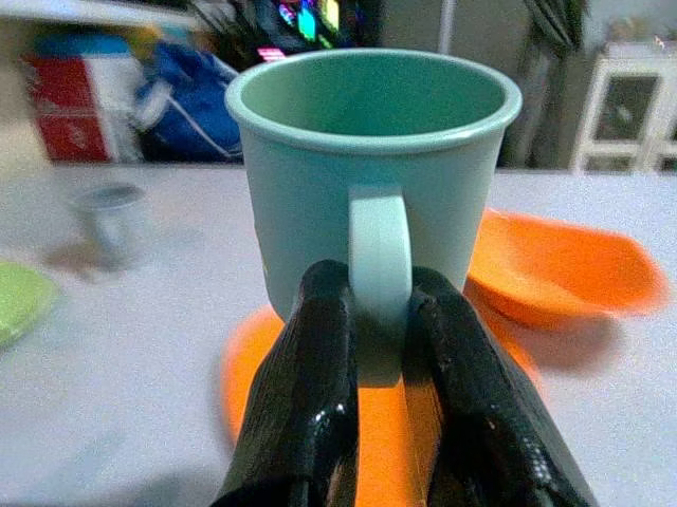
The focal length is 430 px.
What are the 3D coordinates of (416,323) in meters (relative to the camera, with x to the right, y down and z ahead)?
(0.014, 0.013, 0.077)

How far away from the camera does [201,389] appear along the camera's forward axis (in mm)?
297

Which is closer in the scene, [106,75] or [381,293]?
[381,293]

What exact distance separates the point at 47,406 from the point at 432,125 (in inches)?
12.23

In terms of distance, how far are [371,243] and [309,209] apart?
0.028m

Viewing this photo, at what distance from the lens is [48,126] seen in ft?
2.844

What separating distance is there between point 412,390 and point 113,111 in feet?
3.166

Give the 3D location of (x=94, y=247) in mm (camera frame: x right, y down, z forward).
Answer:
(-253, -3, 437)

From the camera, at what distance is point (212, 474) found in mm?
241

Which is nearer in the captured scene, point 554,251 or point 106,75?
point 554,251

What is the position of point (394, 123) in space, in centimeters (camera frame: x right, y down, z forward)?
(2.0, -4.7, 15.7)

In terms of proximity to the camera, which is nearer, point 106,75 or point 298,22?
point 106,75

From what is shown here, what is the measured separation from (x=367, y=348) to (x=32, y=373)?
1.118 feet

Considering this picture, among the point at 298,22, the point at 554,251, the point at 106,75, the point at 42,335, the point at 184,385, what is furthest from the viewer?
the point at 298,22

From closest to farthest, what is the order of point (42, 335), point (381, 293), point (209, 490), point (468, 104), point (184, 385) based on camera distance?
point (381, 293) < point (468, 104) < point (209, 490) < point (184, 385) < point (42, 335)

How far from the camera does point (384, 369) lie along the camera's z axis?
0.089m

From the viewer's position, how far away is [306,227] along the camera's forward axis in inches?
4.36

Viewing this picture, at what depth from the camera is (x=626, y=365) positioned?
1.041ft

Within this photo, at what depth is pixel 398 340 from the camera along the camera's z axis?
0.085m

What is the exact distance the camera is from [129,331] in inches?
14.41

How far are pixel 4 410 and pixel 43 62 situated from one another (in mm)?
802

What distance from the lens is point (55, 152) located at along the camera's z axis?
0.886 meters

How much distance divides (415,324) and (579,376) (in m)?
0.293
